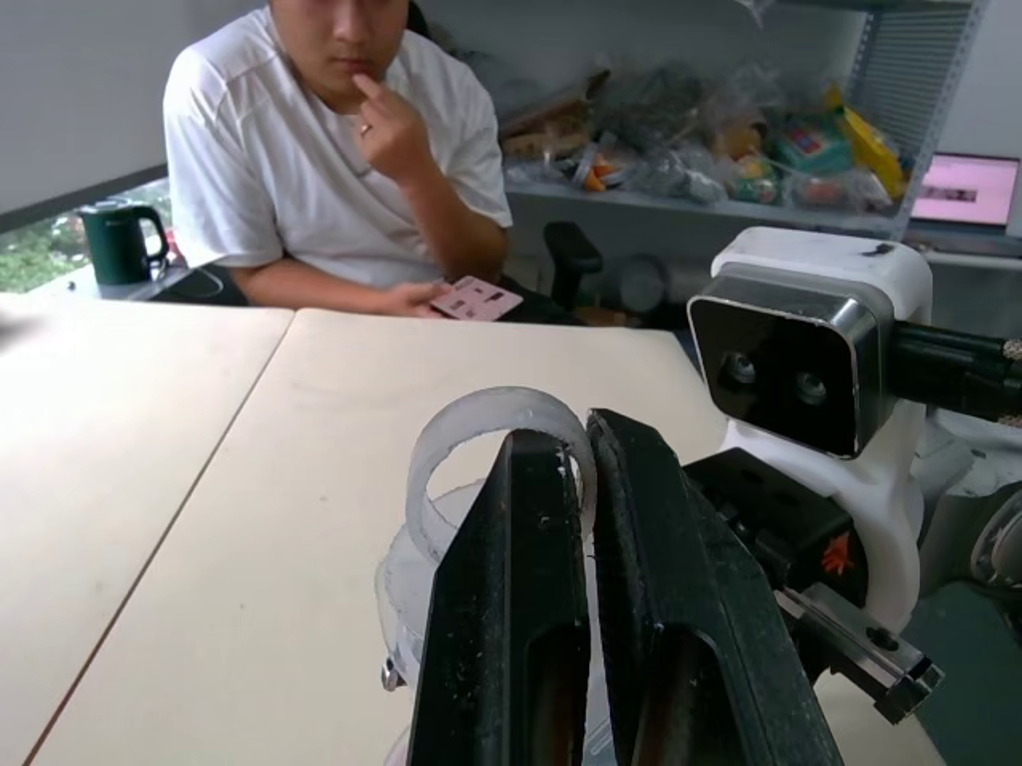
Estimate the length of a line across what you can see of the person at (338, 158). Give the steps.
Real size ≈ 46.3 cm
Edge pixels: (168, 158), (500, 158)
Apparent size = 500 - 168 = 332 px
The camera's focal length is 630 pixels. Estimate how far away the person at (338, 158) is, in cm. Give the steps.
Depth = focal length · real size / apparent size = 630 · 46.3 / 332 = 87.9 cm
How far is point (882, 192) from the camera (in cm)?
144.0
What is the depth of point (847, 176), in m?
1.454
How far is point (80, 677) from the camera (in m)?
0.275
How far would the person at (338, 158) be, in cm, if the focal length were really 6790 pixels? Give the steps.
Depth = focal length · real size / apparent size = 6790 · 46.3 / 332 = 946.9 cm
